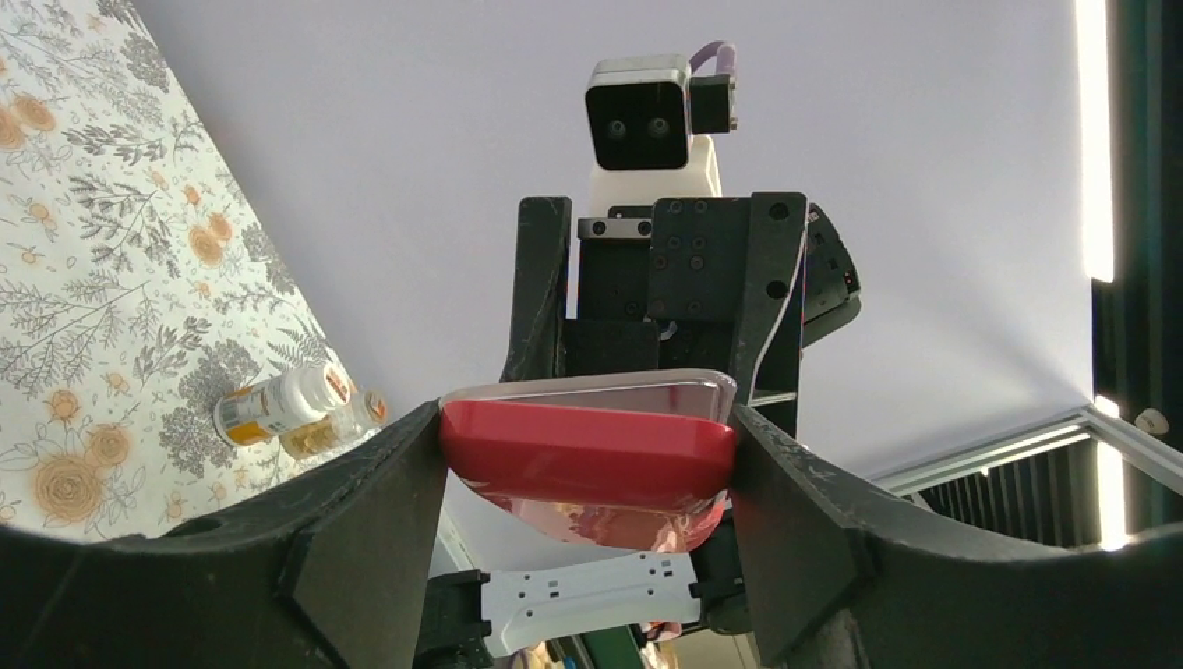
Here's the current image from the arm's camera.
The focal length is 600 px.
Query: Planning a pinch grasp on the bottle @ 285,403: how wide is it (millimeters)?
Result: 47 mm
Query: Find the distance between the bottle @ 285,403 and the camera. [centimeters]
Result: 50.7 cm
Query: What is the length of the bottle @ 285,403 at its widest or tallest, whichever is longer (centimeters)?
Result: 11.5 cm
